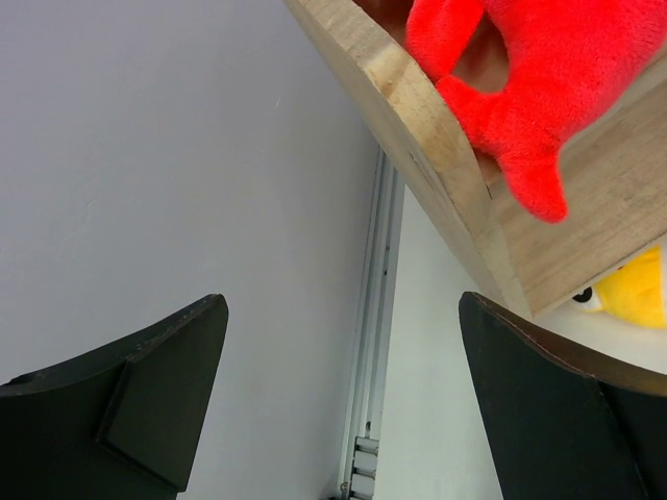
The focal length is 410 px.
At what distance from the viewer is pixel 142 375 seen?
0.088m

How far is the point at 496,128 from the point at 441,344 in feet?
1.539

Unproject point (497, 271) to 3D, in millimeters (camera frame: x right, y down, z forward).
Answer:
(88, 11, 224)

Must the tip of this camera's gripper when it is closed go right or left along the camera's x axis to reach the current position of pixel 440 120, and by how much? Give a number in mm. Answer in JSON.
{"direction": "right", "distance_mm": 32}

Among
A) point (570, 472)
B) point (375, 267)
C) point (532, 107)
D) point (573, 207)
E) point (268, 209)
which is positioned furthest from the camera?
point (375, 267)

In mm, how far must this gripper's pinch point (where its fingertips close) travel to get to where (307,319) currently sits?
428

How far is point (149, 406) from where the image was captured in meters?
0.092

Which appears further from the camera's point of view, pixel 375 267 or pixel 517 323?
pixel 375 267

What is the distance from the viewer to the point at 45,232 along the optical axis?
0.957 feet

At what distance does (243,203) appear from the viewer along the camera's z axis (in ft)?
1.535

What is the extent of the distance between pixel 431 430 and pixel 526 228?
0.311 metres

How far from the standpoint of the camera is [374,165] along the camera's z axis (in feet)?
2.524

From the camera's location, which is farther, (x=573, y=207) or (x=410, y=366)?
(x=410, y=366)

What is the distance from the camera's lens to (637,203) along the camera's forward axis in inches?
12.60

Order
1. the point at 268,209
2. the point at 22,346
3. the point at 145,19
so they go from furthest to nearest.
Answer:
the point at 268,209, the point at 145,19, the point at 22,346

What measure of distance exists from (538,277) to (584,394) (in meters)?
0.290

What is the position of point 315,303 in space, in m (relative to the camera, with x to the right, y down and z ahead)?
(-0.034, 0.076, 0.585)

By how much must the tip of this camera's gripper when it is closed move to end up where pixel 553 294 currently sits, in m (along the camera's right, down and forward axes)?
(0.172, 0.016, 0.175)

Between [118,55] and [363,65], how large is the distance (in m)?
0.304

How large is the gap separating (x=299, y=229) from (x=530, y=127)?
44.3 centimetres

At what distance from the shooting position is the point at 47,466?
64mm

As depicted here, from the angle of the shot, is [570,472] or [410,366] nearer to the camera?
[570,472]

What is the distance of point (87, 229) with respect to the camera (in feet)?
1.040

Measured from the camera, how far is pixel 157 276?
369 millimetres

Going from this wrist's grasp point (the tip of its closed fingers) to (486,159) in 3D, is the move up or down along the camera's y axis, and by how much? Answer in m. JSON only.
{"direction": "up", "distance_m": 0.053}

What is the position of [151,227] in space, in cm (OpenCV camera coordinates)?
(-16.9, -2.1, 36.6)

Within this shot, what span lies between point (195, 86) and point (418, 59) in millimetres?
325
